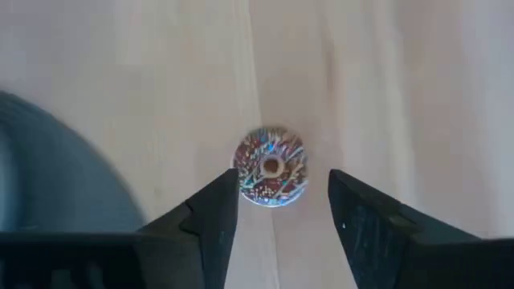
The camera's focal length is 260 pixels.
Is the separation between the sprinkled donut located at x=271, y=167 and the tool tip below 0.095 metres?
Yep
